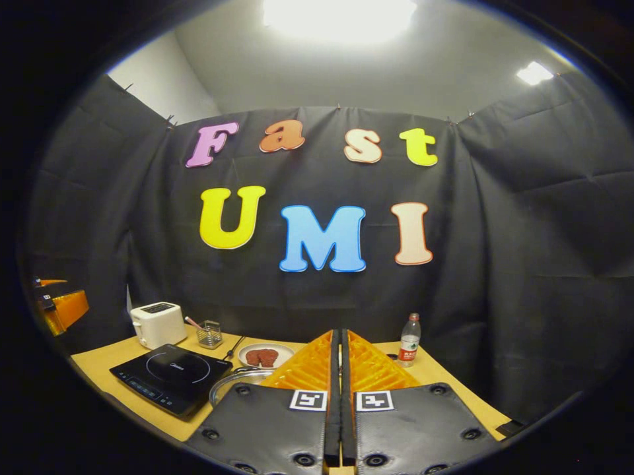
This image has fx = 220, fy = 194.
How much distance lies between pixel (x=410, y=355) and pixel (x=197, y=349), point to point?
A) 21.1 cm
B) 39.9 cm
C) 11.2 cm
D) 75.3 cm
D

Which is the closer of the two, pixel (x=197, y=349) or pixel (x=239, y=223)?
A) pixel (x=239, y=223)
B) pixel (x=197, y=349)
B

Please compute the straight-line distance between pixel (x=239, y=223) and pixel (x=325, y=257).
A) 372.2 cm
B) 43.6 cm
C) 182.2 cm
D) 89.2 cm
B

Where along the depth axis is pixel (x=410, y=355), counting from the camera?
A) 25.2 cm
B) 36.4 cm
C) 52.5 cm
C

what depth is pixel (x=334, y=298) at
A) 164.2 cm
B) 85.0 cm
C) 22.8 cm
D) 44.0 cm
B

What distance is pixel (x=295, y=179) from the camera at?
A) 58.4 cm
B) 95.4 cm
B

Looking at this photo, what's the depth of pixel (x=325, y=257)?
A) 163.7 cm
B) 87.6 cm
C) 46.9 cm
D) 306.0 cm
B

distance from camera to pixel (x=239, y=272)?
A) 141.8 cm
B) 90.1 cm
B

